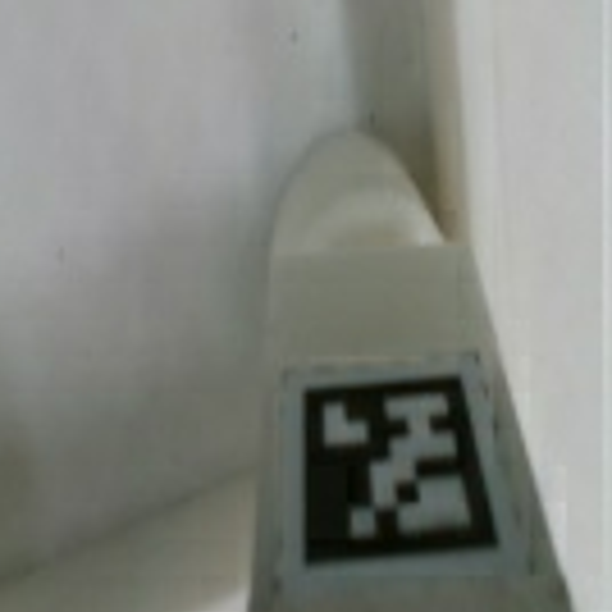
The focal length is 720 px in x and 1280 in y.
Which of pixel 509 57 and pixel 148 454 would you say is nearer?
pixel 509 57

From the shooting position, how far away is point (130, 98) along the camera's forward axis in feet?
0.443

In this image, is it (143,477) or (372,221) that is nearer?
(372,221)

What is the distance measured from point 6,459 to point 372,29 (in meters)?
0.085

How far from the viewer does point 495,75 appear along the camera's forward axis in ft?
0.375

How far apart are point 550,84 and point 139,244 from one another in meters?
0.077

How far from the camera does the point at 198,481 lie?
15.1 cm

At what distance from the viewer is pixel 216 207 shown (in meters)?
0.140

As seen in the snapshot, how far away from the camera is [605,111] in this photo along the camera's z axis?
117 millimetres

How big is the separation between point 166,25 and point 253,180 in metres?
0.022

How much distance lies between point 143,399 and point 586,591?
0.089 m

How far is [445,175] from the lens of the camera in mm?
131

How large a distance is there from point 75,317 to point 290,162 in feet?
0.146

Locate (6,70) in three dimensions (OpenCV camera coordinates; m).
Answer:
(-0.053, -0.023, 0.133)

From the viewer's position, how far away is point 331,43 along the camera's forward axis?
13.6 cm

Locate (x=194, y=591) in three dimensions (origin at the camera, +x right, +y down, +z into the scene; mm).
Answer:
(-20, 29, 132)

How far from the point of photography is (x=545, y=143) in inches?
4.61

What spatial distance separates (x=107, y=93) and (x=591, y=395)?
0.305 ft

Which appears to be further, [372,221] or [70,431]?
[70,431]

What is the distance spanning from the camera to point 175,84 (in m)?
0.135

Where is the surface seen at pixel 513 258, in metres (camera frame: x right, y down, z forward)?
(0.035, -0.005, 0.121)
